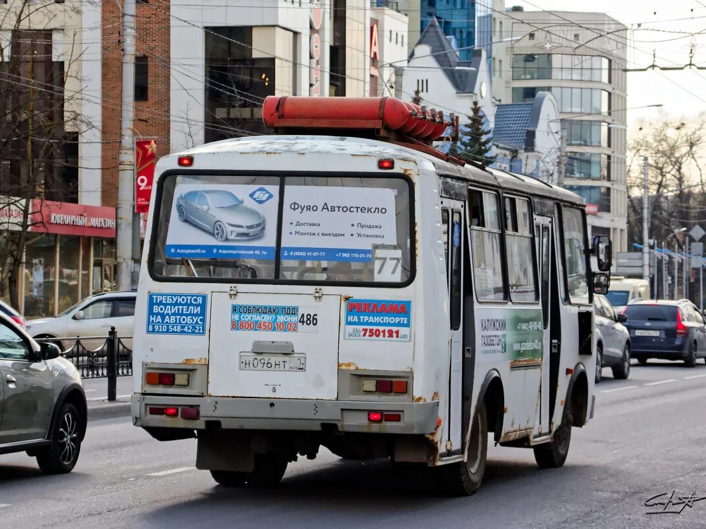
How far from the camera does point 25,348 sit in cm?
1192

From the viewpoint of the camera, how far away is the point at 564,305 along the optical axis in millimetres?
13133

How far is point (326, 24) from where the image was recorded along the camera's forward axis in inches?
2313

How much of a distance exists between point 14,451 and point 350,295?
11.4ft

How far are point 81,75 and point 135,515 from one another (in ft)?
152

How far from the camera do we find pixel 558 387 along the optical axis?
42.4ft

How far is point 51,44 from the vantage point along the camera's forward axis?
51200 millimetres

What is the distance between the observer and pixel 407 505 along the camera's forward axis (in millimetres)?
10381

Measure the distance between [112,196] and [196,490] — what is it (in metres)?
44.9

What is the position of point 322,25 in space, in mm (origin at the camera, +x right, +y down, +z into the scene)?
(-1253, -9850, 58443)

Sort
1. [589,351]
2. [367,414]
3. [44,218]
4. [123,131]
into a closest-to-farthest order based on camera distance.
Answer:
[367,414]
[589,351]
[123,131]
[44,218]

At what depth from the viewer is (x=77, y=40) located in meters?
54.0

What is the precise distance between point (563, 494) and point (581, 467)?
2.23 m

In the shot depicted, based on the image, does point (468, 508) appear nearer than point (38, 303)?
Yes

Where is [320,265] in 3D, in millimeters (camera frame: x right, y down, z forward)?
(-225, 7, 9829)

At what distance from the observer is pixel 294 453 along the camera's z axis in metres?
10.4

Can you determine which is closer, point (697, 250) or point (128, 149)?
point (128, 149)

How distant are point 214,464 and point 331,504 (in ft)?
2.97

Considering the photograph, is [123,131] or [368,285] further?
[123,131]

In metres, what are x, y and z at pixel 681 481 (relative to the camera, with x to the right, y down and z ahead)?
(2.88, 1.91, 12.45)

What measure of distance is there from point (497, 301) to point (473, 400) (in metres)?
1.09

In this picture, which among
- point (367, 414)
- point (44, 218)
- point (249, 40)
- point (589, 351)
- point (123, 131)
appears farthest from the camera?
point (249, 40)

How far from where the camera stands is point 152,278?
10.0 m
